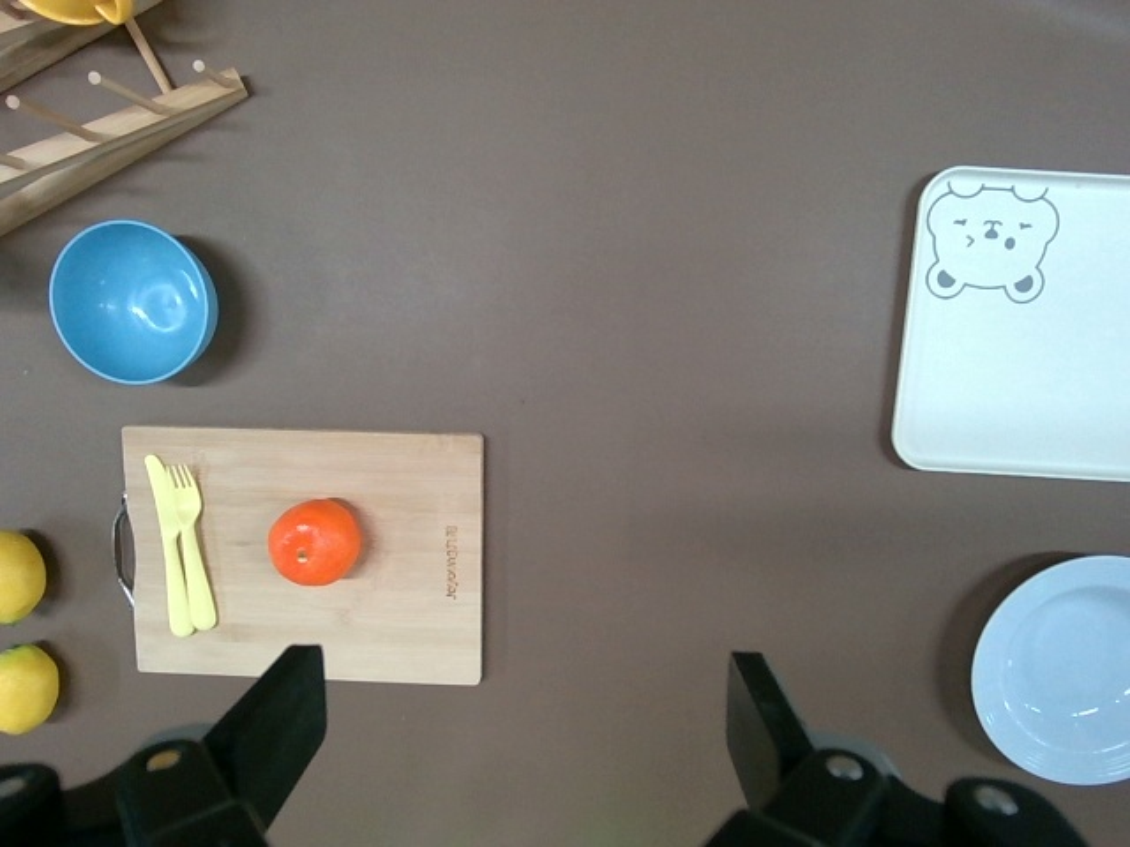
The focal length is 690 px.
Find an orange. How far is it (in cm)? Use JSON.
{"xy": [315, 539], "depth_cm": 57.4}
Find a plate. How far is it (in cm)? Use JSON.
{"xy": [1053, 648], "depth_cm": 63.9}
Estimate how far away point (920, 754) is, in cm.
66.2
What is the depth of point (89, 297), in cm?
58.5
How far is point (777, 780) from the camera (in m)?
0.11
